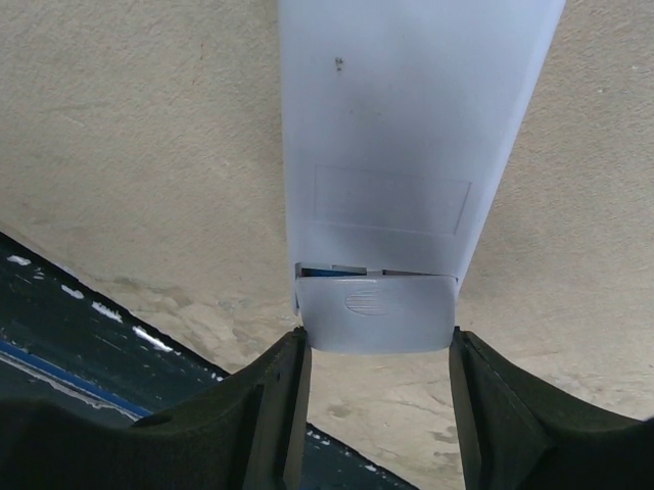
you're the gripper. is the remote control at x=407, y=123 less than 0.04 m from your fingertips? Format: JSON
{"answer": false}
how much to nudge the hand left or right for the blue battery at x=335, y=270
Use m. Format: JSON Count right as positive.
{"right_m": -0.013}
